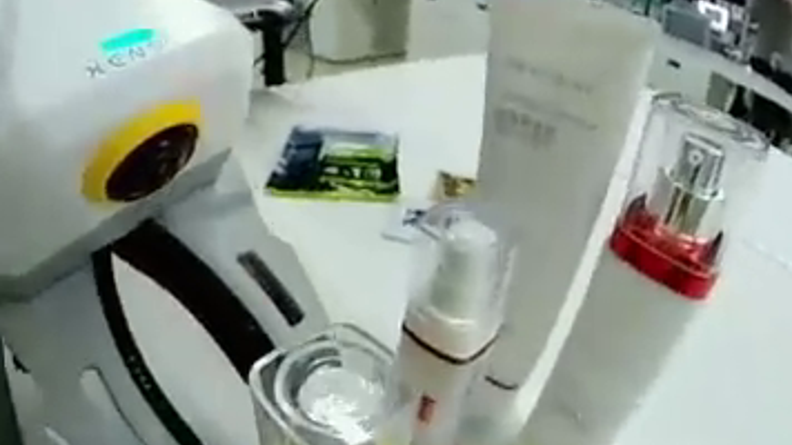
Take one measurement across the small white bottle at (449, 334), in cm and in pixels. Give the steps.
True size ≈ 3.0 cm
Opposite edges: (402, 325), (492, 343)
Size in pixels = √((492 - 402)² + (343 - 325)²) = 92 px
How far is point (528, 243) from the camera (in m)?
0.159
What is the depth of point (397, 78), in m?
0.713
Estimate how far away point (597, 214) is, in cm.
14.2
